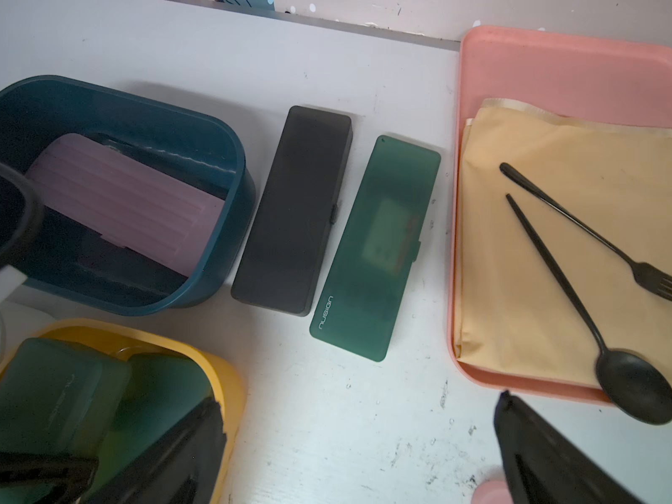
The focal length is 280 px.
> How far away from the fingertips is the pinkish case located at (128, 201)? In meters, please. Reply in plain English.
From the end effector fingertips to the pinkish case located at (128, 201) it is 0.295 meters.
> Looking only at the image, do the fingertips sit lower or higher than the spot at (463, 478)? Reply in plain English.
In the image, the fingertips appear higher than the spot at (463, 478).
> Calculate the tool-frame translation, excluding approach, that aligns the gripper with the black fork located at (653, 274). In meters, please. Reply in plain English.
Aligning the claw with the black fork located at (653, 274) in the end effector's frame takes 0.278 meters to the right and 0.052 meters down.
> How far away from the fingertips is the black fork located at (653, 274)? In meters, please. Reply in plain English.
From the end effector fingertips to the black fork located at (653, 274) it is 0.330 meters.
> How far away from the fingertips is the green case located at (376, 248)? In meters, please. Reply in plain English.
From the end effector fingertips to the green case located at (376, 248) it is 0.175 meters.
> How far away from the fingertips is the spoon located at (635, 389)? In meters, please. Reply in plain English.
From the end effector fingertips to the spoon located at (635, 389) it is 0.266 meters.
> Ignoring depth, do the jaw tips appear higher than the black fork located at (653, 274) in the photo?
No.
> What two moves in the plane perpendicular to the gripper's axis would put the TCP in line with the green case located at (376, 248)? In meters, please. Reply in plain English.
To center the green case located at (376, 248) on the tool axis, the gripper moves 0.014 meters to the right and 0.028 meters down.
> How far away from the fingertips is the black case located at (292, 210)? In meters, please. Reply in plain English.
From the end effector fingertips to the black case located at (292, 210) it is 0.203 meters.
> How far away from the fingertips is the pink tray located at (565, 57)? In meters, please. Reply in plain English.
From the end effector fingertips to the pink tray located at (565, 57) it is 0.446 meters.
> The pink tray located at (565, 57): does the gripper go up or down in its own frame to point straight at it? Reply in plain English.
To aim directly at the pink tray located at (565, 57), the end effector must shift, in its own frame, up.
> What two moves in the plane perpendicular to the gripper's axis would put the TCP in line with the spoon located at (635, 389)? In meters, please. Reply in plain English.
The sideways and vertical offset from the gripper's axis to the spoon located at (635, 389) is 0.223 meters to the right and 0.109 meters down.
